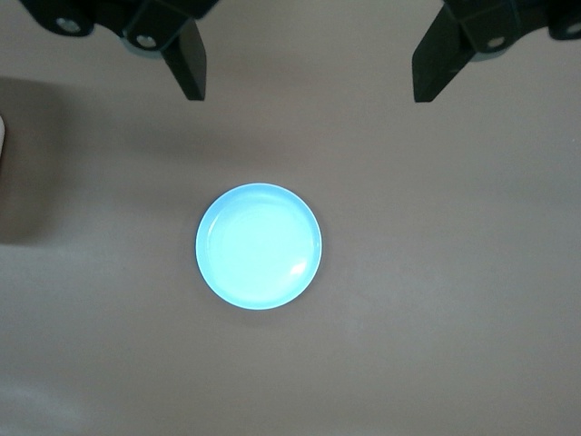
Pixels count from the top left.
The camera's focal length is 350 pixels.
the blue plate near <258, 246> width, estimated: 0.186 m
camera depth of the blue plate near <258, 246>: 0.530 m
